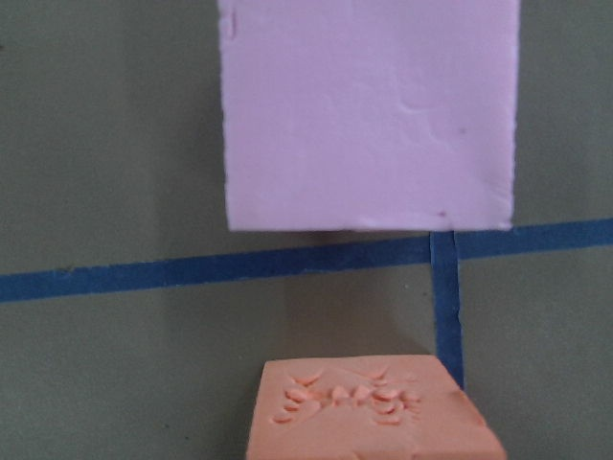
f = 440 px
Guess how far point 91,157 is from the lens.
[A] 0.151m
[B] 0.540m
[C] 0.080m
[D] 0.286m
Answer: [A]
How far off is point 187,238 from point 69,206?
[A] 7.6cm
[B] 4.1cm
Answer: [B]
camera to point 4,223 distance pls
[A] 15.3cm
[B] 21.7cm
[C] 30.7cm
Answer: [A]
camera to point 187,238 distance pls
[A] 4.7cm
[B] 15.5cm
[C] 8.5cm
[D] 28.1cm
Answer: [B]
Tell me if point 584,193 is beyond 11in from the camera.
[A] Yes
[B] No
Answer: [B]
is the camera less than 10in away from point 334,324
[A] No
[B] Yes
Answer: [B]
